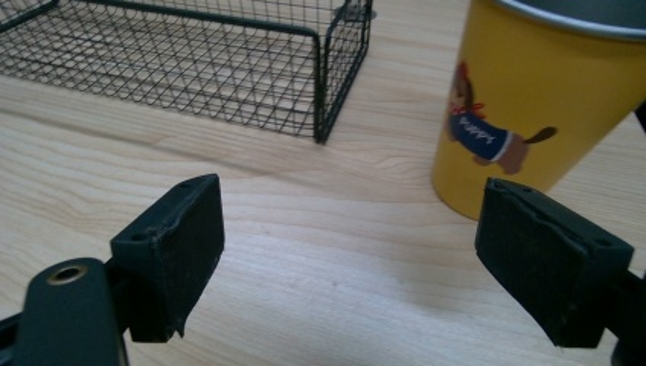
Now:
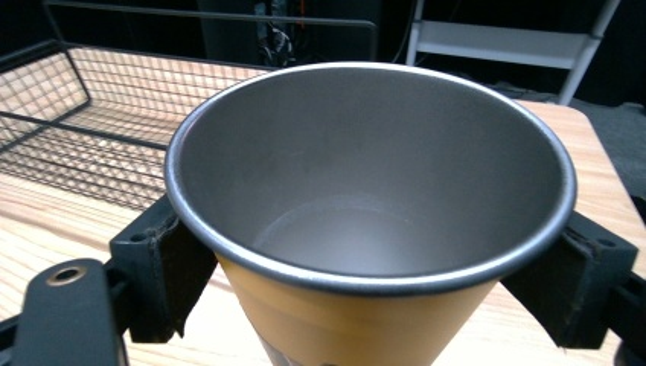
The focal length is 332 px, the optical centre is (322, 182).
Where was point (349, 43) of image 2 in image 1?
out of view
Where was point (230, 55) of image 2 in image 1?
out of view
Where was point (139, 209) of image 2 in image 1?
[128, 100]
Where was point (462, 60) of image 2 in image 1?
out of view
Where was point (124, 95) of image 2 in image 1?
out of view
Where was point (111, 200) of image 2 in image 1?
[97, 92]
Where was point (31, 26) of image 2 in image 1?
out of view
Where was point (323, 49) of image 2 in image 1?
out of view
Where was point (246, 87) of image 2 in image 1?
out of view
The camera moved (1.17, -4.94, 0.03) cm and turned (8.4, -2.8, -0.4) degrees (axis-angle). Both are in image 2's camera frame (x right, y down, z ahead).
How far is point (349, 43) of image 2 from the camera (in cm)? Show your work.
In image 1: out of view, so can't triangulate
Depth by eye ≈ 166.3 cm
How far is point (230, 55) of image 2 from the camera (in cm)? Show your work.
In image 1: out of view, so can't triangulate
Depth by eye ≈ 156.4 cm
